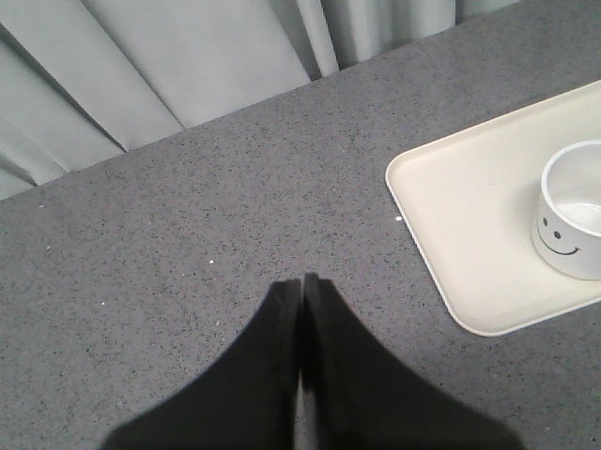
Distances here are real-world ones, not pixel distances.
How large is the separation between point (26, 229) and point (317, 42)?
1.513 ft

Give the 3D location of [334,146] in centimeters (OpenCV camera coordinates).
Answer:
(4.2, -7.1, 57.1)

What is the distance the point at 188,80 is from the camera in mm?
599

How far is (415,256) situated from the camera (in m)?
0.46

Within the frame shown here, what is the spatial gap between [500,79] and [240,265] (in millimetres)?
383

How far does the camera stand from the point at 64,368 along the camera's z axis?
491 millimetres

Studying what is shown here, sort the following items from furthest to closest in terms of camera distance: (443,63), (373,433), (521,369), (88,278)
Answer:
(443,63)
(88,278)
(521,369)
(373,433)

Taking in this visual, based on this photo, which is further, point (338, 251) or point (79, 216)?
point (79, 216)

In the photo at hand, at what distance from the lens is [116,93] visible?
569 millimetres

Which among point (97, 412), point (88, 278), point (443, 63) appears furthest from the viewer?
point (443, 63)

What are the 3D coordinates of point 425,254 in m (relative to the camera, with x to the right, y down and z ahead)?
(0.123, 0.050, 0.457)

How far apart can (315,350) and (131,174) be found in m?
0.59

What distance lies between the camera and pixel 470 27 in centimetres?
62.6

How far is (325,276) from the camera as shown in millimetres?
477

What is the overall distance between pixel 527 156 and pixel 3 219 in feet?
2.21

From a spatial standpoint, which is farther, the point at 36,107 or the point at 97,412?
the point at 36,107

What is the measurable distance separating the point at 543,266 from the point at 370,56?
374 mm

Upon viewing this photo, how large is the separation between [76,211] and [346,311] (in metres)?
0.60

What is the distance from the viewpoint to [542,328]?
397 millimetres

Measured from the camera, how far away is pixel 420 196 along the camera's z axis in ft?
1.64

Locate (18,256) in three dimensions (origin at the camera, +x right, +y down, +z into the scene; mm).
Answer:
(-365, 68, 599)

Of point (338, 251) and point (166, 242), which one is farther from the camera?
point (166, 242)

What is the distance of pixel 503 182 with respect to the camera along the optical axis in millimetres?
483
